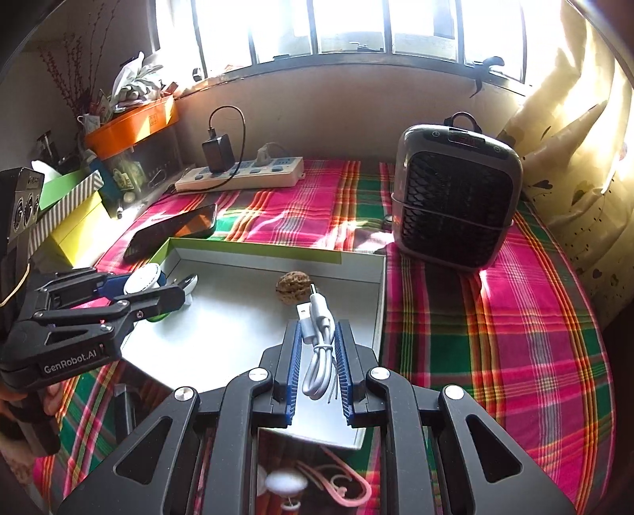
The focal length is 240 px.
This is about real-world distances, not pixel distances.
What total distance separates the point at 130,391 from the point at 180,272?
15.4cm

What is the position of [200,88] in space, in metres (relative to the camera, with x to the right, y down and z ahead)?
(-0.282, -0.437, 0.434)

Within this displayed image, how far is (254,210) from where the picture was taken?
1.116 feet

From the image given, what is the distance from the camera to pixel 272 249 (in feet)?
0.74

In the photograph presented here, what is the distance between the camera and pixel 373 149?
443 mm

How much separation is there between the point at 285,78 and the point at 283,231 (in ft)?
1.15

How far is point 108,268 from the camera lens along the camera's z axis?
289 mm

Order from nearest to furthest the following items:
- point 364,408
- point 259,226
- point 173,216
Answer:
point 364,408 → point 259,226 → point 173,216

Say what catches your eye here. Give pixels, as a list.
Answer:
- pink strap [349, 487]
- white cable [317, 349]

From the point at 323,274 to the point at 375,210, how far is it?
138mm

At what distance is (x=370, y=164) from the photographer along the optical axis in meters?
0.42

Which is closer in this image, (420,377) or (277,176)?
(420,377)

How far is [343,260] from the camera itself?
21.1 cm

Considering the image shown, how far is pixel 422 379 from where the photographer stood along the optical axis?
15.6cm

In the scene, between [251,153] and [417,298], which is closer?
[417,298]

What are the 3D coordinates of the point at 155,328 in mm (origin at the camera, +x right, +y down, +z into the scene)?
(-164, 64, 206)

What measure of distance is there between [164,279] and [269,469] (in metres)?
0.16

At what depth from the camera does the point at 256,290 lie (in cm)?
23.0
